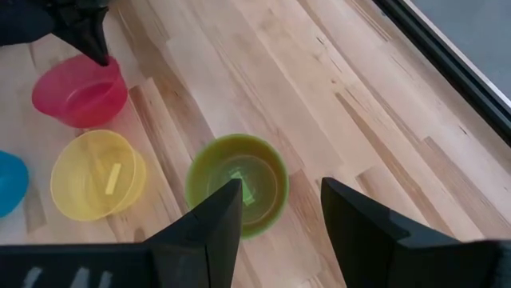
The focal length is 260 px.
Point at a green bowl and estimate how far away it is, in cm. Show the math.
Location: (238, 156)
Edges: (197, 157), (283, 206)
Size in pixels = sqrt((283 - 197)^2 + (206 - 157)^2) = 99 px
Real size: about 12.7 cm
Depth = focal length * real size / size in pixels = 260 * 12.7 / 99 = 33.4 cm
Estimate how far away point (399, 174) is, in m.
0.337
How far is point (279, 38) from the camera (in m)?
0.417
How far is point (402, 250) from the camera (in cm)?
5.5
